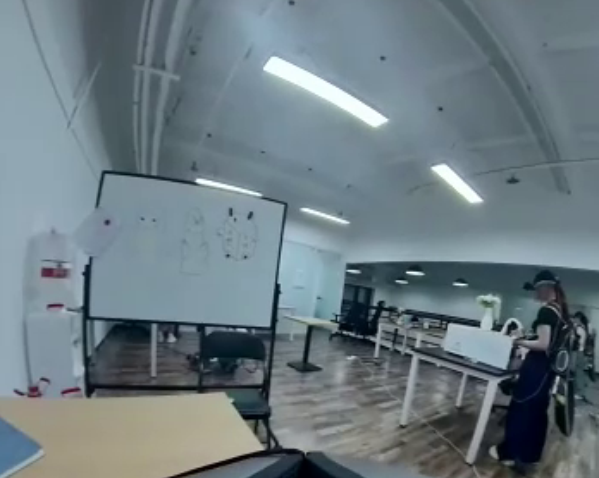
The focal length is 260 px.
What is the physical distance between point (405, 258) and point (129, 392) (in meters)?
5.24

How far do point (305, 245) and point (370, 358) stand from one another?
8.909 ft

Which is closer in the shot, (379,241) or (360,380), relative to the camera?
(360,380)

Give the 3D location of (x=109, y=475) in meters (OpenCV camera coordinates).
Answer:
(-0.347, 0.374, 0.265)

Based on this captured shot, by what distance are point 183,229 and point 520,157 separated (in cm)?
433.6

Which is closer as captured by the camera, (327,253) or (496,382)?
(496,382)

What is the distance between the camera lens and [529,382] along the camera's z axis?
1.28m

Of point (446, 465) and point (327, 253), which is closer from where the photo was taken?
point (446, 465)

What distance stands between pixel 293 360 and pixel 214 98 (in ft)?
12.97

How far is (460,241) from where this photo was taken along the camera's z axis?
4562 mm

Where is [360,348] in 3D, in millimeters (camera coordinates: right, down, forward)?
(1343, 2310, 5182)

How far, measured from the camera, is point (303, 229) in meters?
5.82

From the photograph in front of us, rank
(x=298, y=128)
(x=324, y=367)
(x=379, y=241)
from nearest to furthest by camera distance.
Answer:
(x=324, y=367), (x=298, y=128), (x=379, y=241)

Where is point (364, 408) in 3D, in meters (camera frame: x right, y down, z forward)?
(0.669, 1.674, 2.191)

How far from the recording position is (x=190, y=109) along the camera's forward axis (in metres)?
3.76

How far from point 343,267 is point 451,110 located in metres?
3.69

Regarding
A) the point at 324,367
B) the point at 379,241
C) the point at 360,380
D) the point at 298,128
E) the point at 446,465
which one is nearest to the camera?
the point at 446,465

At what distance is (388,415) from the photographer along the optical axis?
205.4 cm

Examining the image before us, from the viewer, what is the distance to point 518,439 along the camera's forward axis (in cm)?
114.7

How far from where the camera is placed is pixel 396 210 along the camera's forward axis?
224.51 inches

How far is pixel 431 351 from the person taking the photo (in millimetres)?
1907

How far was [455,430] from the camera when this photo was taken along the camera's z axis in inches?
69.08

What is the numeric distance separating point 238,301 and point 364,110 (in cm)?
192.4
